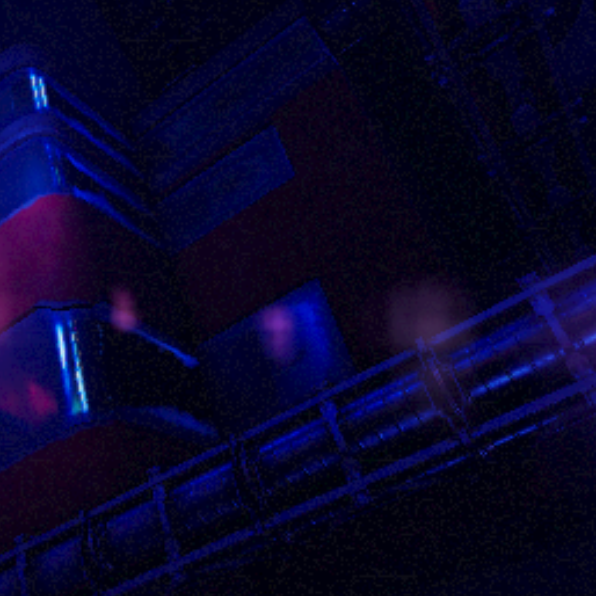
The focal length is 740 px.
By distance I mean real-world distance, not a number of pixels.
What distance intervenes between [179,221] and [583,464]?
67.1ft

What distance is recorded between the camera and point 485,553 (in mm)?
24174

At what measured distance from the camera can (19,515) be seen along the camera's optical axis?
2309 centimetres

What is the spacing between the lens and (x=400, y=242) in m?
29.4

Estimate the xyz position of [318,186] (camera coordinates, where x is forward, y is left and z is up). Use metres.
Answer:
(32.15, -0.66, 4.68)

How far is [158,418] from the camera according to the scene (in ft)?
87.5

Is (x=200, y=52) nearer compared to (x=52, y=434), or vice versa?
(x=52, y=434)

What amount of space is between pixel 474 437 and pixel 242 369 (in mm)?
16493

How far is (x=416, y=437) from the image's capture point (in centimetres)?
1807

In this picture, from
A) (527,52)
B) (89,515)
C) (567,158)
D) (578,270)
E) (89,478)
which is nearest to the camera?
(578,270)

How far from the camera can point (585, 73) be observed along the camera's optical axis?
42628 millimetres

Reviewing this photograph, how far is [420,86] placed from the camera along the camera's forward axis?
55.2 meters

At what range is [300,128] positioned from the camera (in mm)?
33734

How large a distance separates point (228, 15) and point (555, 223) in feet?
120

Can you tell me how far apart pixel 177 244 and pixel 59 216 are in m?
7.92

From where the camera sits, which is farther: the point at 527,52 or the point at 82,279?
the point at 82,279

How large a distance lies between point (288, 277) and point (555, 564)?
14474mm

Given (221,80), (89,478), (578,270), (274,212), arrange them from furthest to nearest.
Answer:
(221,80), (274,212), (89,478), (578,270)

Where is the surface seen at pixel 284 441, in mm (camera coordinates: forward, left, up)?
(17726, 434, -3447)

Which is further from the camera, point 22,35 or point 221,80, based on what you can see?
point 22,35

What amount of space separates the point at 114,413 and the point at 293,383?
26.0 feet

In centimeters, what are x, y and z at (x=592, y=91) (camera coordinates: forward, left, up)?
(4397, -1570, 1124)

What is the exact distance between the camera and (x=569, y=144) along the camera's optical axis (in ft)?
81.7
